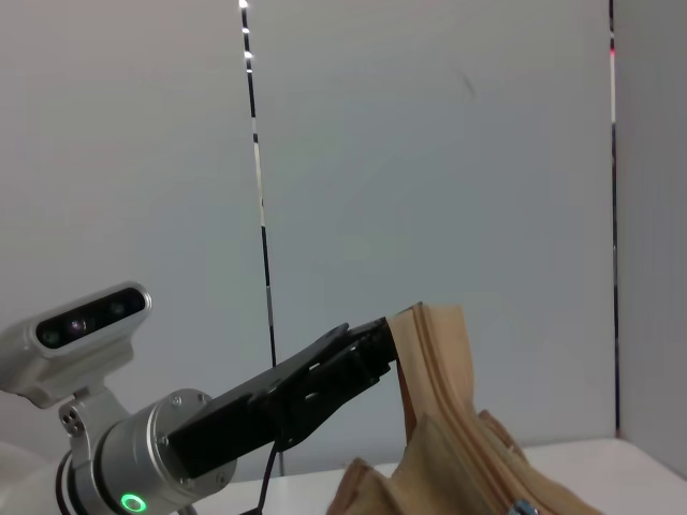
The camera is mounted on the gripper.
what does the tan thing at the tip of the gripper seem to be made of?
some kind of fabric
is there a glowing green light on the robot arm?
yes, there's a green ring lit up on it.
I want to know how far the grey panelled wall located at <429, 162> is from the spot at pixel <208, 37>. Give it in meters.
Just about 0.260 m.
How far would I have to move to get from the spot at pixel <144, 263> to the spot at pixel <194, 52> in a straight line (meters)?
The distance is about 0.225 m.
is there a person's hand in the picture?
no, there's no hand in view.
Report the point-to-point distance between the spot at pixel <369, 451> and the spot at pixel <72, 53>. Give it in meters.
~0.532 m
